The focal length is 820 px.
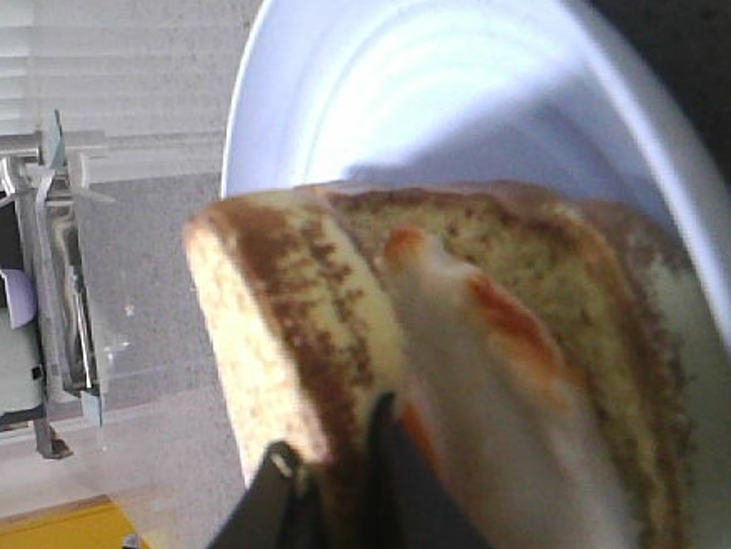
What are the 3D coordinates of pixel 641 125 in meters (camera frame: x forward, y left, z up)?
(0.107, -0.035, 0.019)

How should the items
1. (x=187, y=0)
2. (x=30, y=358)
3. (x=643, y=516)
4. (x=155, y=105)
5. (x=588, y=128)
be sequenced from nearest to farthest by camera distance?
(x=643, y=516)
(x=588, y=128)
(x=187, y=0)
(x=155, y=105)
(x=30, y=358)

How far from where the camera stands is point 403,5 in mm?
181

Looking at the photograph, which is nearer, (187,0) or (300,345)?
(300,345)

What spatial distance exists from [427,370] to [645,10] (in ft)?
0.24

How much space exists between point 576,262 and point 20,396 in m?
1.64

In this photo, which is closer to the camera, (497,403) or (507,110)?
(497,403)

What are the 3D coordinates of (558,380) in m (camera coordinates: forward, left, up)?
(0.122, -0.028, -0.015)

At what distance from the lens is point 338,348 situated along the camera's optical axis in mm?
106

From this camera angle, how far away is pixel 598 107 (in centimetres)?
13.7

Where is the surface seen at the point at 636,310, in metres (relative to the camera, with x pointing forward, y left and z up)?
(0.119, -0.038, -0.005)

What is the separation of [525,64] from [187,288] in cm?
33.1

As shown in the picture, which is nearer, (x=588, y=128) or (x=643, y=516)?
(x=643, y=516)

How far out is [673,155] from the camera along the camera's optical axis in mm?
105

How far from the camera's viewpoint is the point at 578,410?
12.1cm

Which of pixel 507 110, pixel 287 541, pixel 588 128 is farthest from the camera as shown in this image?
pixel 507 110

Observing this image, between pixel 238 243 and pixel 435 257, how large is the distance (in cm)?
3.3

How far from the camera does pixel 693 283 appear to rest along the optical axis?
0.12m

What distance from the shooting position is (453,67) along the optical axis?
0.580 ft

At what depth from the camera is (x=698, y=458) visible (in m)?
0.12

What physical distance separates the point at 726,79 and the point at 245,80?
0.14m

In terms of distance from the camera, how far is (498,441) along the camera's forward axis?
12.0 cm

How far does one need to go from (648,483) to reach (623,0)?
0.08 m
